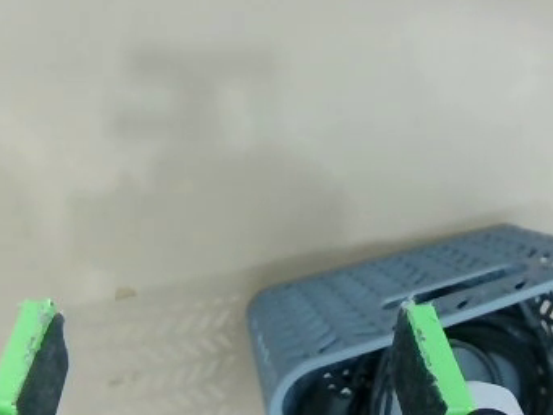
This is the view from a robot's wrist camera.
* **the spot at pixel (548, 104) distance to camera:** 37.8 cm
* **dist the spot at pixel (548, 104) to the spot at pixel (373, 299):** 20.0 cm
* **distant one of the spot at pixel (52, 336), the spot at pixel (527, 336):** the spot at pixel (527, 336)
